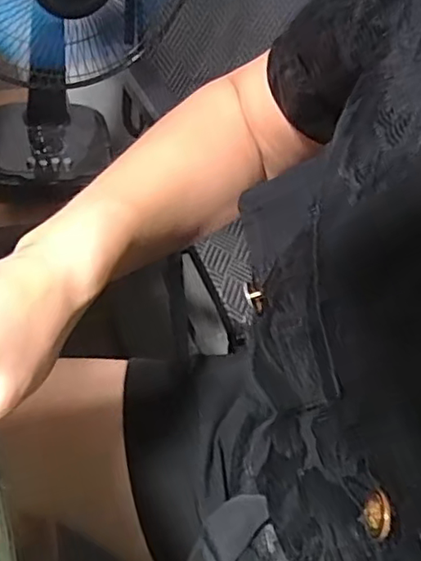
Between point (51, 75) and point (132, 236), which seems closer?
point (132, 236)

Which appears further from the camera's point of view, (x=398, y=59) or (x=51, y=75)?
(x=51, y=75)

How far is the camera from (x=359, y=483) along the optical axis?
19.7 centimetres

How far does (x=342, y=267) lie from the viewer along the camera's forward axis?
0.728 feet

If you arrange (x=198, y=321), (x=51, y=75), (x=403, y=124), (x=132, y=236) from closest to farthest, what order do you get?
(x=403, y=124) < (x=132, y=236) < (x=51, y=75) < (x=198, y=321)

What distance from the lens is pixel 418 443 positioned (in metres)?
0.18

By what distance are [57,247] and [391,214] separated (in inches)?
5.77

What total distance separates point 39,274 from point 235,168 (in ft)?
0.52

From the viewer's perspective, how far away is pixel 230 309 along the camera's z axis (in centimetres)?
84.5

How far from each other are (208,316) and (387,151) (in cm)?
111.2

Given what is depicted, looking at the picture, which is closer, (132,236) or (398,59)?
(398,59)

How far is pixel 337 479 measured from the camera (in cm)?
20.7

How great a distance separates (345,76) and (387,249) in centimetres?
9.1

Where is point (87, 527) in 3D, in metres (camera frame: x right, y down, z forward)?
(-0.104, 0.202, 0.485)

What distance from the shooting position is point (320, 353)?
220 millimetres

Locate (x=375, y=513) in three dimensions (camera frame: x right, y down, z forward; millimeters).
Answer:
(46, 67, 187)

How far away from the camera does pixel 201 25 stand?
3.583ft

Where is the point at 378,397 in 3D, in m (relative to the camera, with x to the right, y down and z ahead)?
(0.049, 0.035, 0.194)

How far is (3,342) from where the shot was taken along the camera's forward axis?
0.745 feet

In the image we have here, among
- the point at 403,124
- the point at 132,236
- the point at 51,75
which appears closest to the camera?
the point at 403,124

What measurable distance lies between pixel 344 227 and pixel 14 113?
861 millimetres

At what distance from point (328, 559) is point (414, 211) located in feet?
0.39

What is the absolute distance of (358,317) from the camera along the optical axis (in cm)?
20.9
